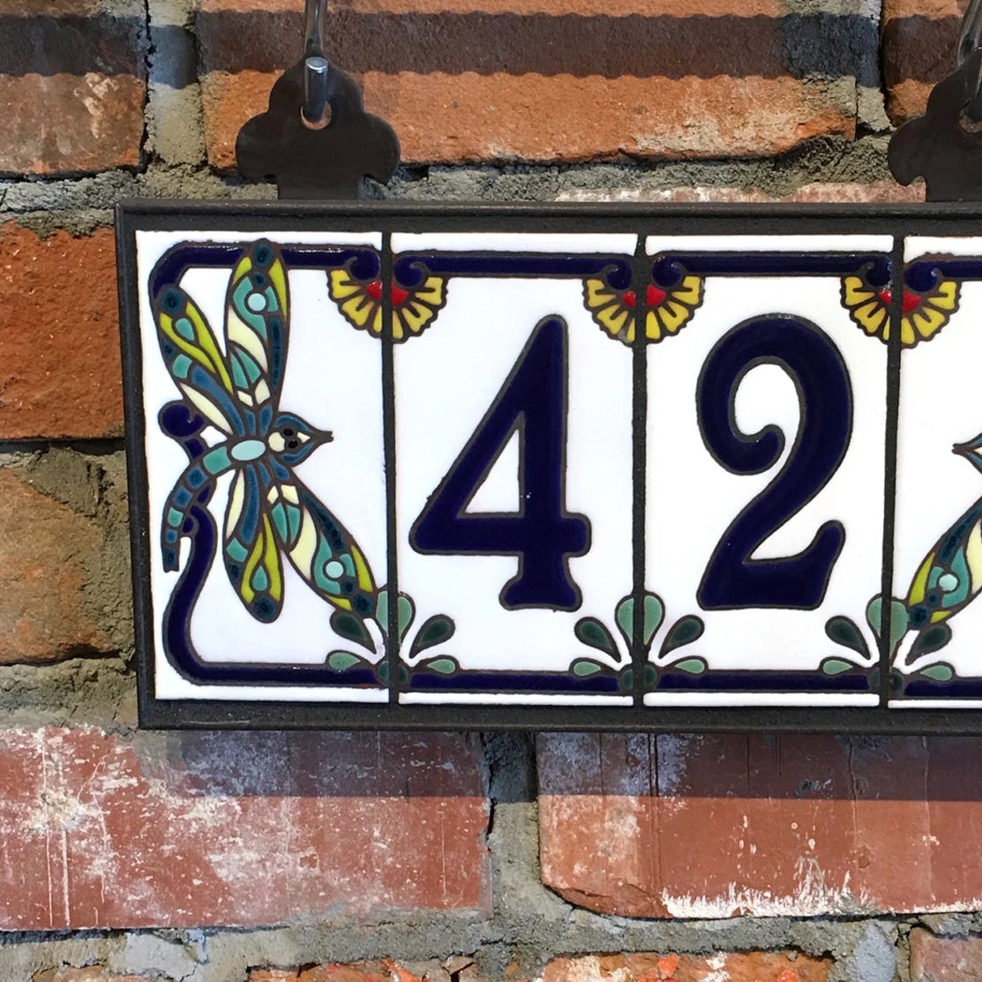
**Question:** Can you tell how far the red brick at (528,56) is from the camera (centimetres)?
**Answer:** 56.8

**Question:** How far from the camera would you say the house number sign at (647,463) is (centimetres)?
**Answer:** 54.8

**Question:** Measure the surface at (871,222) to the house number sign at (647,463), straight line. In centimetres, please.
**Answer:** 9.9

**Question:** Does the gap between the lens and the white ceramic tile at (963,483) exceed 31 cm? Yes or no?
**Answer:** yes

